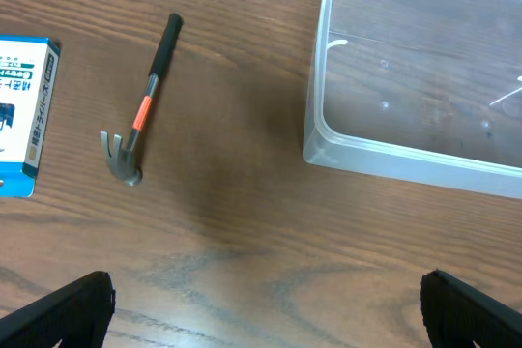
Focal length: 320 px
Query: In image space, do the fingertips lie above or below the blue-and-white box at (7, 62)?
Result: Below.
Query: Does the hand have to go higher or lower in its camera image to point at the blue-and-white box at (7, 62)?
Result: Up.
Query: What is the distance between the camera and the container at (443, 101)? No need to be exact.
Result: 35 centimetres.
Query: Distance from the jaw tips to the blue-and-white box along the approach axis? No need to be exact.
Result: 23 centimetres.
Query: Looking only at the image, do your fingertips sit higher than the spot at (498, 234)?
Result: No.
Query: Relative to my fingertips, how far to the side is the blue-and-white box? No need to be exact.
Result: 24 centimetres to the left.
